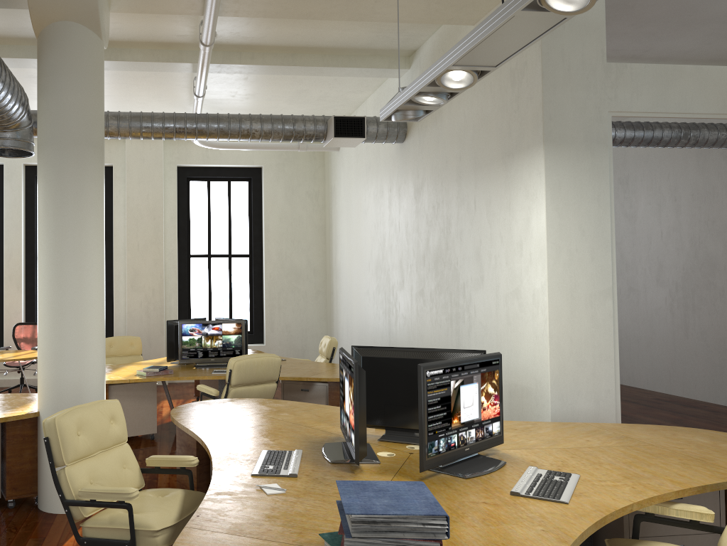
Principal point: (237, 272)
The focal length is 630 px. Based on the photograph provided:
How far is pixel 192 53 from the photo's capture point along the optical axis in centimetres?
731

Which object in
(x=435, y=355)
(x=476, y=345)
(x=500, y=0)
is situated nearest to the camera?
(x=435, y=355)

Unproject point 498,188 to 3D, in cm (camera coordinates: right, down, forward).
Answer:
(230, -74, 556)

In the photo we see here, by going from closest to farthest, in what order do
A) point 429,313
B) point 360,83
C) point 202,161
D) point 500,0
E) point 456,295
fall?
1. point 500,0
2. point 456,295
3. point 429,313
4. point 360,83
5. point 202,161

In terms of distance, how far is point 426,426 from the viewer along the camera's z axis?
298cm

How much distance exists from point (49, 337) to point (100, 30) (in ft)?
7.87

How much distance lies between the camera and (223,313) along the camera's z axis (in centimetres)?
1946

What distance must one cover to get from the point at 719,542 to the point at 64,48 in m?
4.90

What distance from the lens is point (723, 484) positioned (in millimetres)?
2919

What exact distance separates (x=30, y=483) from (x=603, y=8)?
5819mm

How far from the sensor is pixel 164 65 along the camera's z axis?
7.36 meters

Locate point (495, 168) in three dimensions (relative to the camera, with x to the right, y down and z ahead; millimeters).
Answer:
(2297, -932, 5601)

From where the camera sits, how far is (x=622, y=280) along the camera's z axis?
1061cm

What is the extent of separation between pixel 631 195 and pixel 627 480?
29.7 feet

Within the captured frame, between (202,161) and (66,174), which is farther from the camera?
(202,161)

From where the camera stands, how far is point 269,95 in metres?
9.04

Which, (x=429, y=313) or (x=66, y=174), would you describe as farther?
(x=429, y=313)

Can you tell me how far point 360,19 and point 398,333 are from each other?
392 cm

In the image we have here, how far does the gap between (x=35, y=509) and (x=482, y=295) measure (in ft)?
14.0

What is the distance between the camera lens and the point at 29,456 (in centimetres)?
486

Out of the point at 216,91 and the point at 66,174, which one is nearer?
the point at 66,174

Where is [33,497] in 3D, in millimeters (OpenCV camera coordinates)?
(-1652, 1808, 5082)

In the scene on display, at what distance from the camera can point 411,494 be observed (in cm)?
210
